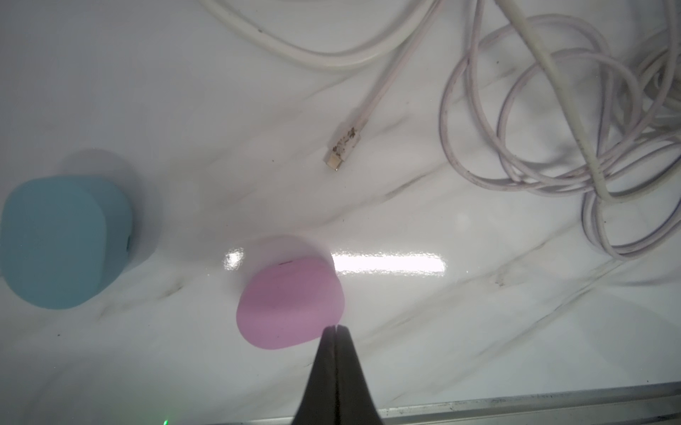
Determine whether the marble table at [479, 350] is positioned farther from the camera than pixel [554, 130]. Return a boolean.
true
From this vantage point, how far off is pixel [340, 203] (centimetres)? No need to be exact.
15 centimetres
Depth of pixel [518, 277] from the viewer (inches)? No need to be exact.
7 inches
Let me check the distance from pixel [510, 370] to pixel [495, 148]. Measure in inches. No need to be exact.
7 inches
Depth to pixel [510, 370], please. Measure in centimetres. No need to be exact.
19 centimetres
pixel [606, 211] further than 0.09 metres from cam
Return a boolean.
true
